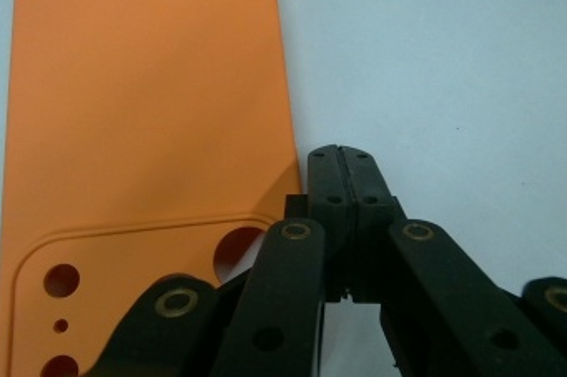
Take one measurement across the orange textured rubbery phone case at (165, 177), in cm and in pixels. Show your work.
True size: about 7.2 cm
Endpoints: (5, 177), (298, 177)
Apparent size = 298 - 5 = 293 px
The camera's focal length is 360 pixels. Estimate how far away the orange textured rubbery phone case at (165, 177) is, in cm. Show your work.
Distance from the camera = focal length * true size / apparent size = 360 * 7.2 / 293 = 8.8 cm
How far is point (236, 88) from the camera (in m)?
0.10
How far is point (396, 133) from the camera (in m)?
0.12
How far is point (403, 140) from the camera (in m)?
0.12
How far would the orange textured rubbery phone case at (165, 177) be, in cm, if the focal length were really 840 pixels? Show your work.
Distance from the camera = focal length * true size / apparent size = 840 * 7.2 / 293 = 20.6 cm
